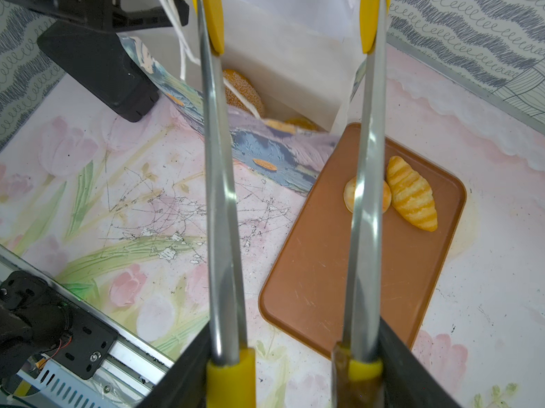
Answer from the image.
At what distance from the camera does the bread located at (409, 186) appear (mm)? 406mm
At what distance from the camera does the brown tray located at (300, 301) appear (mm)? 405mm
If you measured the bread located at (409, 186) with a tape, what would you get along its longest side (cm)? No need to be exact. 12cm
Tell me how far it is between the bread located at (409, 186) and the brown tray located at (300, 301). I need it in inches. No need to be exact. 10in
